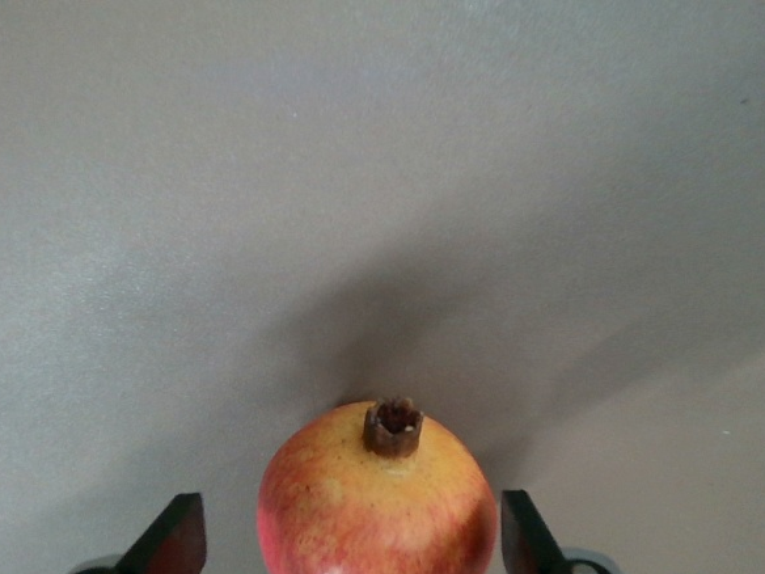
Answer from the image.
How far apart are the fingertips and the red fruit?
Around 3.1 centimeters to the red fruit.

